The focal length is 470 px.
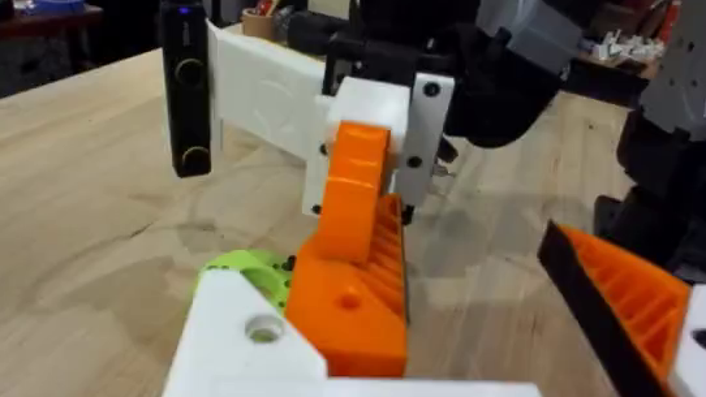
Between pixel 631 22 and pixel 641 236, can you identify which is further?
pixel 631 22

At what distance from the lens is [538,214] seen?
21.34 inches

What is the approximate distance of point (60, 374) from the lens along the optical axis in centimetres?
28.7

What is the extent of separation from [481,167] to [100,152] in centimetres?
45.4

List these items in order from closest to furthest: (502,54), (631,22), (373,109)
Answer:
(373,109) → (502,54) → (631,22)

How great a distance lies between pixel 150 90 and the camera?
2.168ft

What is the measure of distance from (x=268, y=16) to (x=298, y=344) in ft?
2.867

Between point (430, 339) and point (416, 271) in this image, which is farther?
point (416, 271)

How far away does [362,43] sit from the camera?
0.798 ft

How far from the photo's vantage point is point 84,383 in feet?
0.933

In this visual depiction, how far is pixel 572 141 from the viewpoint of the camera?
0.730 m

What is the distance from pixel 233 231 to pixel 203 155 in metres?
0.118

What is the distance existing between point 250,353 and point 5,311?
320 millimetres

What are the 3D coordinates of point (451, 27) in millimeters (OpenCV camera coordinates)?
(57, -99, 284)

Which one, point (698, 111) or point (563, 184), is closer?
point (698, 111)

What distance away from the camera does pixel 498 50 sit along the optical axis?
314 mm

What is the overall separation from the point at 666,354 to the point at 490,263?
1.132 ft

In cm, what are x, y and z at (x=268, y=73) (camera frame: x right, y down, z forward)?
(-4.9, -7.3, 27.7)

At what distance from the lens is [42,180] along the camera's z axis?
45.0 centimetres

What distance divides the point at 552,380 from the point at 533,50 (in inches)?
9.13

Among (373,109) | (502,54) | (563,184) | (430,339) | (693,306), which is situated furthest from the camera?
(563,184)

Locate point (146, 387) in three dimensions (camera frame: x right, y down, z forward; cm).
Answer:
(-13.0, 11.9, 28.9)

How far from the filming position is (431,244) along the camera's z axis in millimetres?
464
